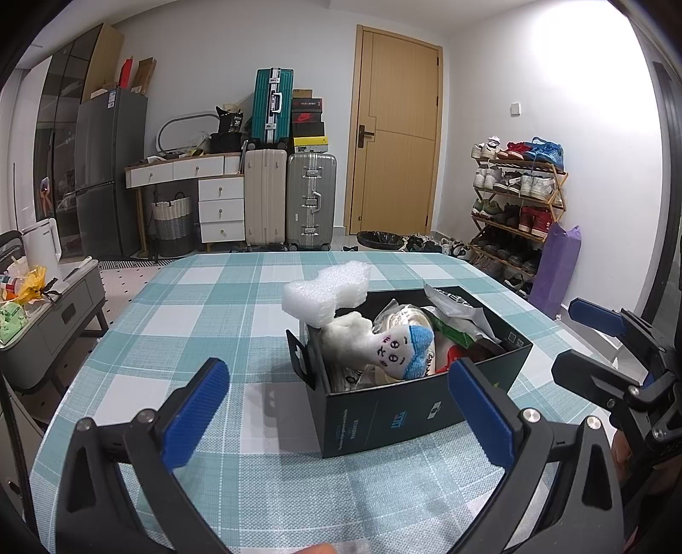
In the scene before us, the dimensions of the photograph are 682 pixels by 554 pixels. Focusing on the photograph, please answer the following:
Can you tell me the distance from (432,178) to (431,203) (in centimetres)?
26.5

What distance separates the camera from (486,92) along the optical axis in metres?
1.482

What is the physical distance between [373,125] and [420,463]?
8.142 ft

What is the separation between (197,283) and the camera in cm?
39.7

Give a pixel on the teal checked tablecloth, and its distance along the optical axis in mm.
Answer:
(213, 324), 297 mm

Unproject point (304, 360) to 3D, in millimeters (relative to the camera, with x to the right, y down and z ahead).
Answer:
(-26, 57, 186)

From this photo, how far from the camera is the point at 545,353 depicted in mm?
270

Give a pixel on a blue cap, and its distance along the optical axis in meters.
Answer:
(419,349), 0.153 meters

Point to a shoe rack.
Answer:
[519, 205]

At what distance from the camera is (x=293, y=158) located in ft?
5.418

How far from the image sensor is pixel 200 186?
158.9 cm

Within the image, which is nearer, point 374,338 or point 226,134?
point 374,338

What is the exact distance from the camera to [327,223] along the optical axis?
1886 millimetres

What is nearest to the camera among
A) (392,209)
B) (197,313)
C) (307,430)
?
(307,430)

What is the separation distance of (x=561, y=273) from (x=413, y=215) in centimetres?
169.5

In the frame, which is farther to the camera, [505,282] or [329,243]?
[329,243]

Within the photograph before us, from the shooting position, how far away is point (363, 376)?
0.557ft

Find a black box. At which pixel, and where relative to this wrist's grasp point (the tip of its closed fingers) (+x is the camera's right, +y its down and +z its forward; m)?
[409,414], offset (0.047, 0.052, 0.024)

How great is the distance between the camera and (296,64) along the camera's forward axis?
164.5 centimetres

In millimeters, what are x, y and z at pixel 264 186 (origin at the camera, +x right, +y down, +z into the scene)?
(-524, -680, 1686)

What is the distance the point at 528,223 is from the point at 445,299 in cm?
143.9
